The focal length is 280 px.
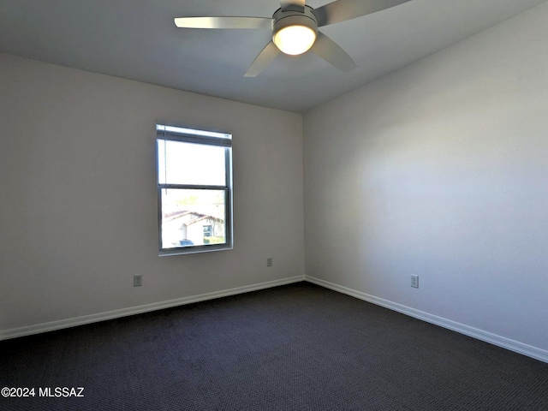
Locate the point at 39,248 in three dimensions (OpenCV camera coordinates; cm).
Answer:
(-214, 39, 260)

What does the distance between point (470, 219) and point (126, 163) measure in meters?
3.32

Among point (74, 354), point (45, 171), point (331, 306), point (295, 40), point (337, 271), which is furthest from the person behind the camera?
point (337, 271)

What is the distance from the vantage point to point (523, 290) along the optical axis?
6.97 ft

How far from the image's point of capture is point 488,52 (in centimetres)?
229

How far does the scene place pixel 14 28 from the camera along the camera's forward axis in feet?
7.05

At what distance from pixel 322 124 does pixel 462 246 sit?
2275 mm

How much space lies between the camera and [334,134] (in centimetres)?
373

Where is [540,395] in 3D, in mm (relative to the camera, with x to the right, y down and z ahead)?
(1563, 1111, 1670)

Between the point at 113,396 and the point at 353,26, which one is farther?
the point at 353,26

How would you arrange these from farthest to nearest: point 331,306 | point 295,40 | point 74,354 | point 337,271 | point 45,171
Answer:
point 337,271
point 331,306
point 45,171
point 74,354
point 295,40

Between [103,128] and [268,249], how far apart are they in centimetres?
240

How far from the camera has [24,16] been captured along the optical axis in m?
2.02

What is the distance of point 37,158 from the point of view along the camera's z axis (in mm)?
2594

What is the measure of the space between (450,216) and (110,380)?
292cm

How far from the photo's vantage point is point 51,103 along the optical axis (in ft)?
8.71

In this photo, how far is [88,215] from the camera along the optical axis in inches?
111

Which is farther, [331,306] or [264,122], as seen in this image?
[264,122]

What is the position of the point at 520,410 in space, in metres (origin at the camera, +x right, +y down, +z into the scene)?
(1.34, 1.12, 1.55)

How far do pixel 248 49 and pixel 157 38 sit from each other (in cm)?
74

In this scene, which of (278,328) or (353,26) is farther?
(278,328)

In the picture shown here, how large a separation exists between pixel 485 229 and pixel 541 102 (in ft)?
3.26

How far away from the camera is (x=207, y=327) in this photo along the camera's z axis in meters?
2.66
